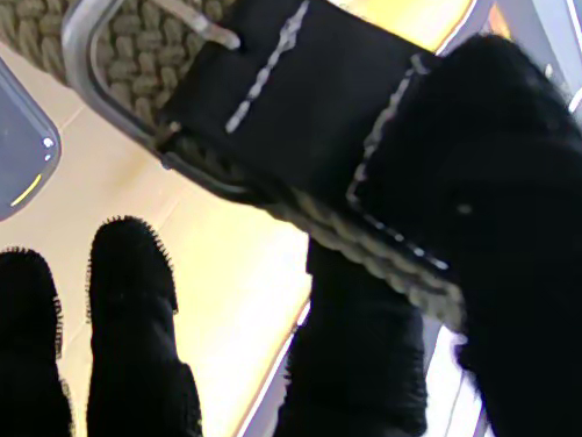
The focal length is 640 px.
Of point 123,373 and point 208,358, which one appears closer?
point 123,373

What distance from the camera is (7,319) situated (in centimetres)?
11.5

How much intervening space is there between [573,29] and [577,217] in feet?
4.094

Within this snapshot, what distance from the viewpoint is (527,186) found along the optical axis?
0.242ft

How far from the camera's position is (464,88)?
0.088 meters

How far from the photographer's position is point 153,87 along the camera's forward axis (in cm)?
9.2

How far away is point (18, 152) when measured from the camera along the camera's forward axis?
36.9 cm

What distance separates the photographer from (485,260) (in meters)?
0.074

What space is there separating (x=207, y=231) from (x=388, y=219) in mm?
424

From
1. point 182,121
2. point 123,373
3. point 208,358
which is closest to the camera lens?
point 182,121

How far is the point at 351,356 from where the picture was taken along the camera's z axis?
0.390 feet

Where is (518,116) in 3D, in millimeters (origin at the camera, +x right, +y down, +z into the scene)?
(25, -12, 83)

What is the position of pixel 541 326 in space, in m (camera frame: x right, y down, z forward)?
(0.023, 0.010, 0.069)

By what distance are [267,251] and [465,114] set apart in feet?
1.588

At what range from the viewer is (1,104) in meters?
0.362

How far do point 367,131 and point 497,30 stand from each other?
944 millimetres

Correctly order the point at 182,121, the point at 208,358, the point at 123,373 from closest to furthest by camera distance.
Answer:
the point at 182,121 → the point at 123,373 → the point at 208,358

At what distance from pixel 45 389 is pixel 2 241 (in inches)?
11.02

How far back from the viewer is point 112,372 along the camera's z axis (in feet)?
0.391

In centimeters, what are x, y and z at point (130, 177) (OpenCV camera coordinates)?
(-11.5, -3.0, 44.7)

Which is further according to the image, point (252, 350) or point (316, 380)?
point (252, 350)
